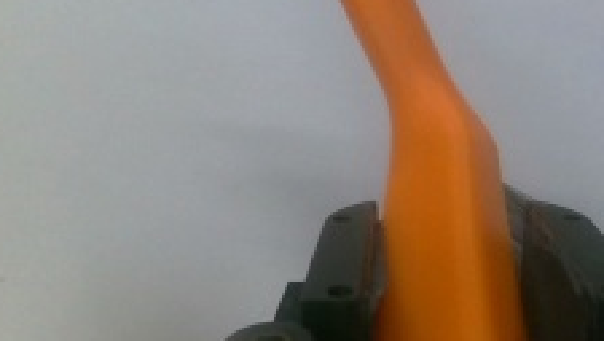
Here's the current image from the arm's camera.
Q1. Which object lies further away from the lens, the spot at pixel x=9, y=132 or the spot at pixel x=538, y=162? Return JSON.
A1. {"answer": "spot at pixel x=9, y=132"}

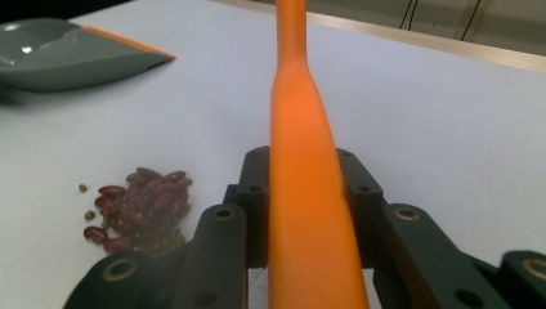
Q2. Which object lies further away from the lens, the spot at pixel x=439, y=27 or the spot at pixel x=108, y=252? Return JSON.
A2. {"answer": "spot at pixel x=439, y=27"}

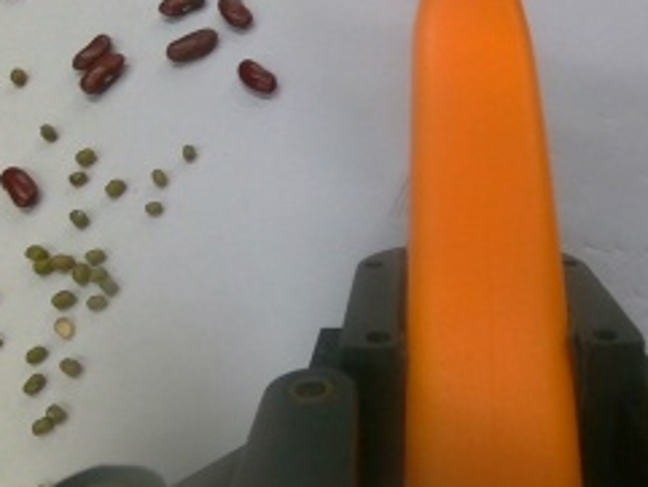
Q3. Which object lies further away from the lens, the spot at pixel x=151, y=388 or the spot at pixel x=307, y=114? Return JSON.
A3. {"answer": "spot at pixel x=307, y=114"}

